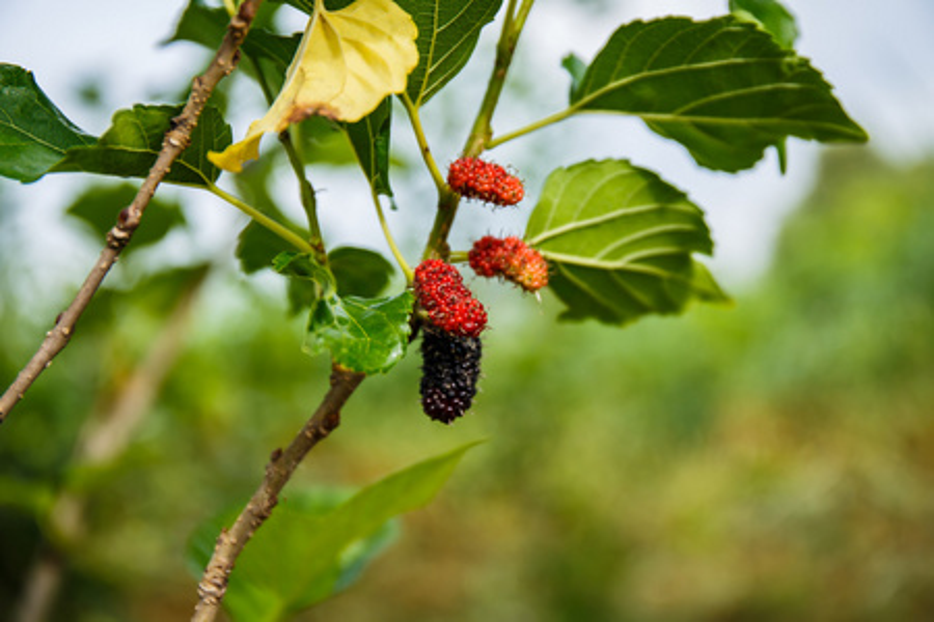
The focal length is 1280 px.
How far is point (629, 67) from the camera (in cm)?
34.5
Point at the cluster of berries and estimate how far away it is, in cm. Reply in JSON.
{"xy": [459, 301], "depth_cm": 30.0}
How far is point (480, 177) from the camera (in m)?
0.314
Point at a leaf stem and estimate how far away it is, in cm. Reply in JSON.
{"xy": [264, 220], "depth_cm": 31.6}
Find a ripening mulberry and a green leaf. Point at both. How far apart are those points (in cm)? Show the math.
Ripening mulberry: pixel (449, 374), depth ≈ 31.3 cm
Green leaf: pixel (712, 90), depth ≈ 34.3 cm
Difference in the image plane ≈ 10.3 cm
Depth difference = 34.3 - 31.3 = 3.0 cm
Total distance = √(difference in the image plane² + depth difference²) = √(10.3² + 3.0²) = 10.7 cm
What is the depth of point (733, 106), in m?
0.345
